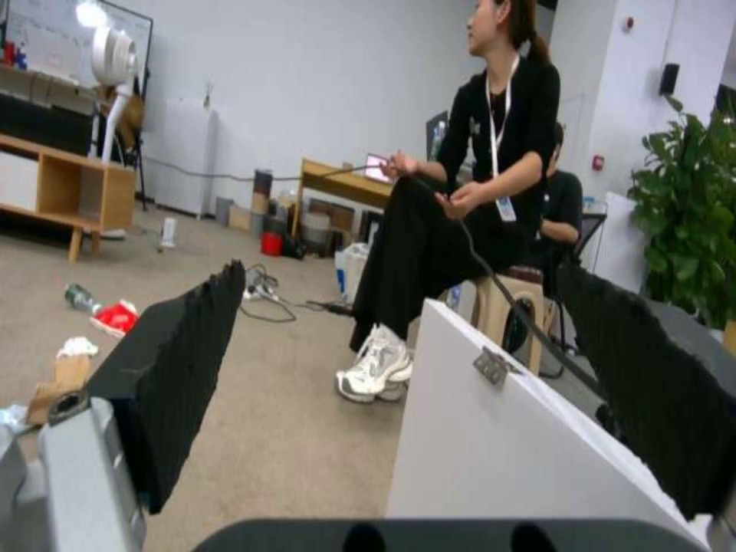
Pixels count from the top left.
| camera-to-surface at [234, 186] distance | 15.8 feet. |
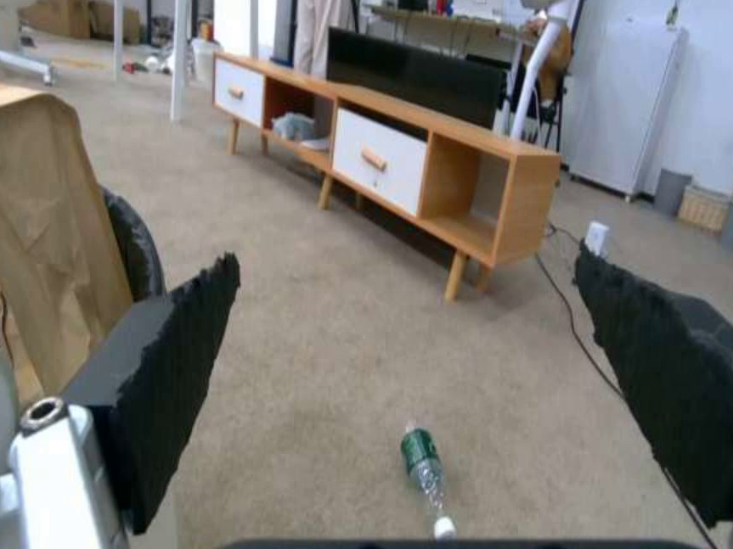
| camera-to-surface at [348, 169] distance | 5.2 feet. |
